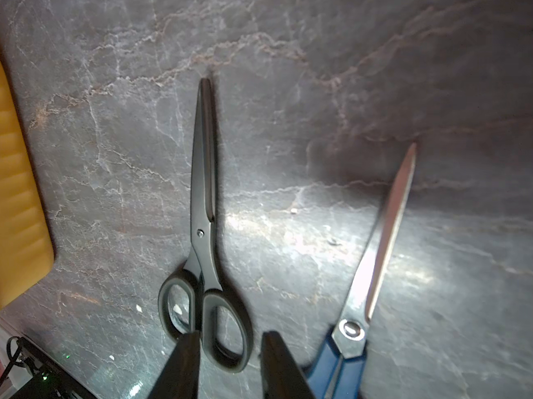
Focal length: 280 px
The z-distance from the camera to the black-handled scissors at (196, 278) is 17.3cm.
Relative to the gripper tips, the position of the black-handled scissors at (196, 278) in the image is higher.
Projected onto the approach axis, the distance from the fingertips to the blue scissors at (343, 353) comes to 2.7cm.
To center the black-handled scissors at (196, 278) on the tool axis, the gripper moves 1.9cm to the left and 3.4cm down.
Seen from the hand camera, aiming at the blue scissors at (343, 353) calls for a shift down.
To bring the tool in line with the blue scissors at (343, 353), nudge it right.
